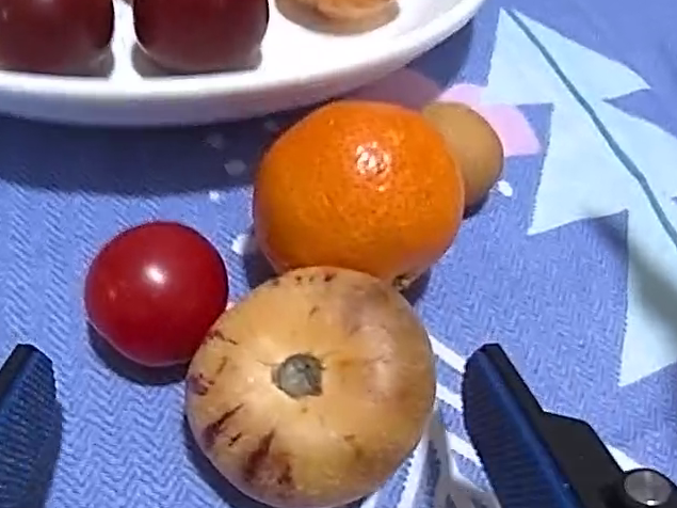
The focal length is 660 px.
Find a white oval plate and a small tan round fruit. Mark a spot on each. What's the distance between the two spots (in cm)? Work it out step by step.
White oval plate: pixel (310, 74), depth ≈ 15.4 cm
Small tan round fruit: pixel (310, 378), depth ≈ 10.9 cm
Gap across the image ≈ 6.0 cm
Depth gap = 15.4 − 10.9 = 4.5 cm
Total distance = √(gap across the image² + depth gap²) = √(6.0² + 4.5²) = 7.5 cm
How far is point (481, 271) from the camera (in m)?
0.164
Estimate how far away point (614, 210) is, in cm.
18.2
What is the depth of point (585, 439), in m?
0.081
